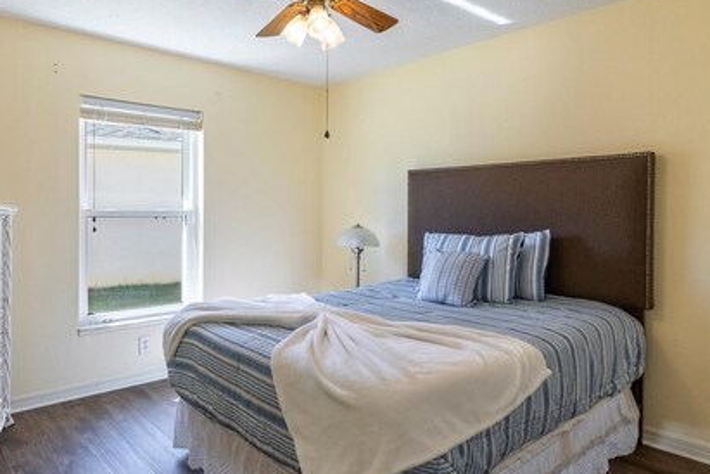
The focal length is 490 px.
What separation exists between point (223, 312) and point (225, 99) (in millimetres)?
2189

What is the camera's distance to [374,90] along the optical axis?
4.15m

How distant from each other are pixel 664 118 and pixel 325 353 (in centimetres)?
224

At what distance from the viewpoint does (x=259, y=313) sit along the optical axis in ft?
7.08

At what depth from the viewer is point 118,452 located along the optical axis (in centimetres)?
247

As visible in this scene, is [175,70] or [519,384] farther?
[175,70]

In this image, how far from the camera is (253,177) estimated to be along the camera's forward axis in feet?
13.3

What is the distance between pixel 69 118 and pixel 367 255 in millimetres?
2480

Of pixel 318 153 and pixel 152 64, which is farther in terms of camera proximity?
pixel 318 153

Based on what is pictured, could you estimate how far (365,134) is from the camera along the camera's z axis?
4230 mm

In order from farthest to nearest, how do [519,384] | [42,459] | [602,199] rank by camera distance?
[602,199] → [42,459] → [519,384]

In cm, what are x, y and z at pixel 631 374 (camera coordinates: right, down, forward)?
(136, 68, 262)

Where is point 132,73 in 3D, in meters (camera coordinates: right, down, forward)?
(-1.57, -1.14, 3.30)

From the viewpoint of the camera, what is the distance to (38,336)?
9.73 ft

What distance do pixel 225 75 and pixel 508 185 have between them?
7.55 ft

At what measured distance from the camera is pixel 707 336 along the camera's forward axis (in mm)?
2646

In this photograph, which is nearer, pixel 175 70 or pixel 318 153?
pixel 175 70

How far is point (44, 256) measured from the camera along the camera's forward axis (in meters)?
2.98

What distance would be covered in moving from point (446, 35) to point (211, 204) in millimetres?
2093

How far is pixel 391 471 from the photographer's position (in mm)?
1376

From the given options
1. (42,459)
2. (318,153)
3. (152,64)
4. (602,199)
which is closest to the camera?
(42,459)

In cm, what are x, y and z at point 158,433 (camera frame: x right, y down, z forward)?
(-110, 109, 270)

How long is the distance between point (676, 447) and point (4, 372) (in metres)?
3.54
